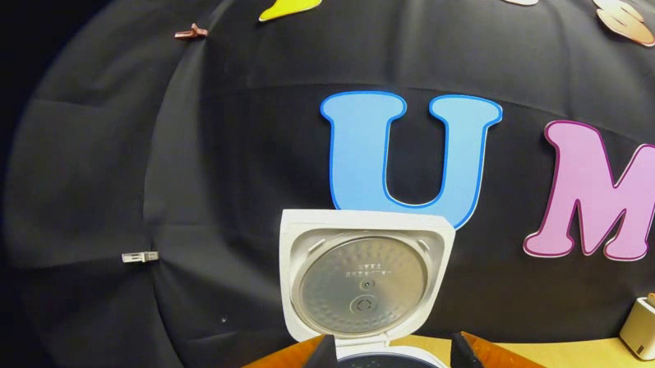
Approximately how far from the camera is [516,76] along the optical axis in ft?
1.16

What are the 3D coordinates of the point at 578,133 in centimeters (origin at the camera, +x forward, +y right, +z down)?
(30.8, 43.9, -13.2)

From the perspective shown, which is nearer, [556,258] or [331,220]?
[331,220]

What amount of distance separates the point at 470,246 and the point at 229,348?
75.5cm

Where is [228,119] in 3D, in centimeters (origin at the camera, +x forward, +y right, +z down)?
(60.7, -25.2, -18.4)

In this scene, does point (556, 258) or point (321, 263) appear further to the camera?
point (556, 258)

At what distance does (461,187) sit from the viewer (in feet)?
1.38

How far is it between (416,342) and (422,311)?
0.994ft

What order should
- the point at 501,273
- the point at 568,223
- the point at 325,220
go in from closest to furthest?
the point at 325,220, the point at 568,223, the point at 501,273

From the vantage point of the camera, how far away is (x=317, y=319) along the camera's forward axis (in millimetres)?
333

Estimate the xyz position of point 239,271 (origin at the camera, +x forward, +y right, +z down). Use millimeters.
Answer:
(665, -255, 258)

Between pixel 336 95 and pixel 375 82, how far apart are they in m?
0.08

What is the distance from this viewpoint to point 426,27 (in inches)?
16.30

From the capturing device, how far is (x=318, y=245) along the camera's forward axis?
308mm

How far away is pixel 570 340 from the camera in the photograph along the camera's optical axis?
346 mm

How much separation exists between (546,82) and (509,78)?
0.253ft

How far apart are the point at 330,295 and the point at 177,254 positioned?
50.2cm

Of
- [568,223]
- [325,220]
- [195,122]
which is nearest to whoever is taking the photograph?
[325,220]

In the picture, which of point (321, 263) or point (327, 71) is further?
point (327, 71)

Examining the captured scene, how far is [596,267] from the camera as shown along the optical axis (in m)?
0.31

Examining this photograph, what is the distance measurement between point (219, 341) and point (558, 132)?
1.02 meters

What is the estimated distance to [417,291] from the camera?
0.35 m

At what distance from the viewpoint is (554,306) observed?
368 mm
